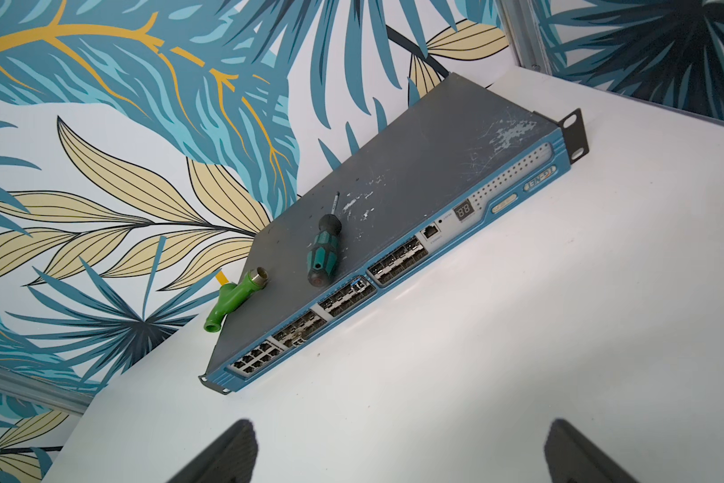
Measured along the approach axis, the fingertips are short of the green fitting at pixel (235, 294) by 27.7 centimeters.
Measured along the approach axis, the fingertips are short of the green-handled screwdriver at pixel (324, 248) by 22.1 centimeters.
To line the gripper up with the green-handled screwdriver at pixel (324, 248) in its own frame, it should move 8.0 centimeters left and 3.8 centimeters down.
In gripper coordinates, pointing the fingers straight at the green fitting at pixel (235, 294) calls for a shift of 22.1 centimeters left and 12.6 centimeters down.
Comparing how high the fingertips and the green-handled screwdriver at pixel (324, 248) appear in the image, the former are lower.
